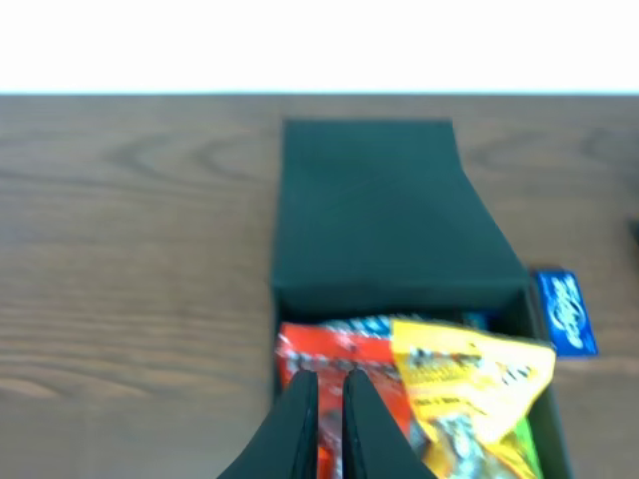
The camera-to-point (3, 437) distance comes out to 34.6cm.
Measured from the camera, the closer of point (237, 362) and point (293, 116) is point (237, 362).
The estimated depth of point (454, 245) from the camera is 36.1cm.
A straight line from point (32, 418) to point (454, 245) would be 37.5cm long.
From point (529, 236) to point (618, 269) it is 9.1cm.
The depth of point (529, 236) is 43.7cm.
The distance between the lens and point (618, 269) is 42.1cm.
